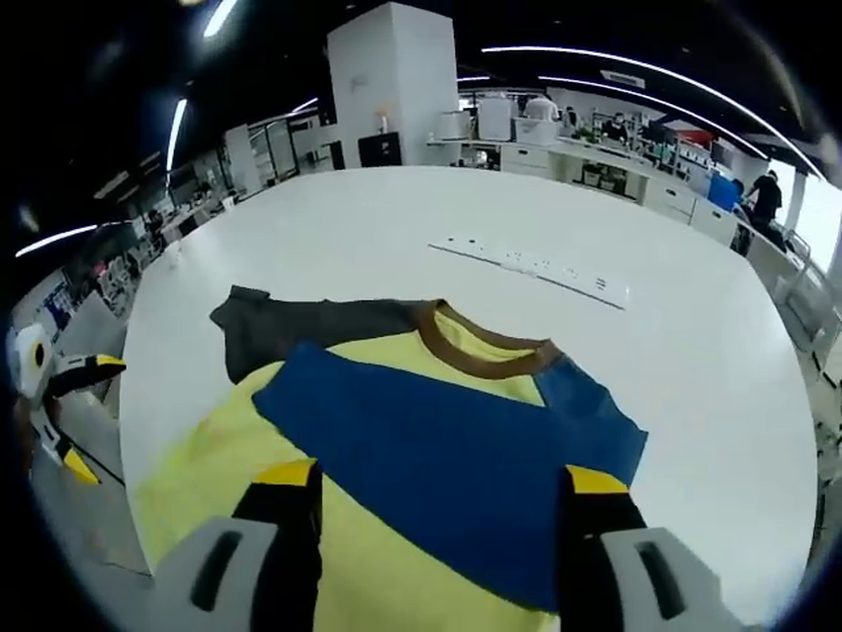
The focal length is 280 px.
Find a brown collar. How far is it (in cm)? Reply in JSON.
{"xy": [545, 354], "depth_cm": 23.3}
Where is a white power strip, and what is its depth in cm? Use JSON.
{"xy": [576, 279], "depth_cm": 32.2}
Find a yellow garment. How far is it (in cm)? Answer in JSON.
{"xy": [220, 460], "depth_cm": 17.2}
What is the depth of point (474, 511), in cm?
14.6
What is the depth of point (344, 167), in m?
2.693
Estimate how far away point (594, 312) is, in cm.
27.6
